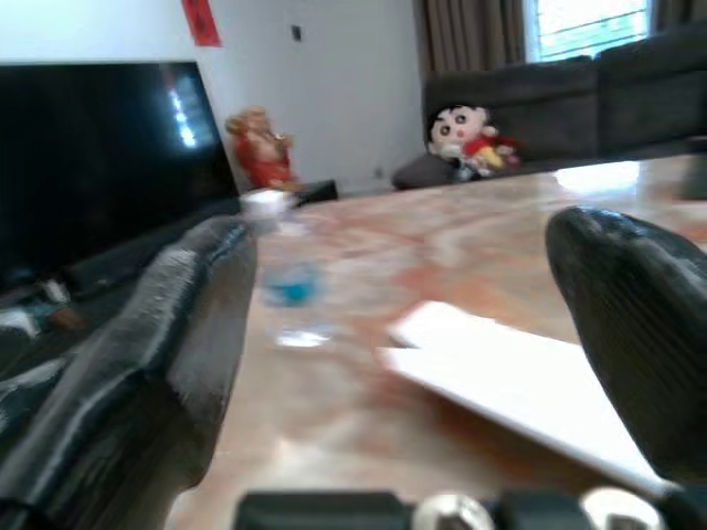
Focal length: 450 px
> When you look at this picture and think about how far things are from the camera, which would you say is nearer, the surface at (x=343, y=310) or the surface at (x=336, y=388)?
The surface at (x=336, y=388)
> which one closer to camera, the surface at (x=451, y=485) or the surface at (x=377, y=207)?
The surface at (x=451, y=485)
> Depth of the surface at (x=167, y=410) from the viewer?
2.4in
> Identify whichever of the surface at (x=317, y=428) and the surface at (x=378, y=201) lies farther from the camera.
The surface at (x=378, y=201)
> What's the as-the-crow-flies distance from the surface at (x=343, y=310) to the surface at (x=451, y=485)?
9.0in
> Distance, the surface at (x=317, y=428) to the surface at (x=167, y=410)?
9.5in
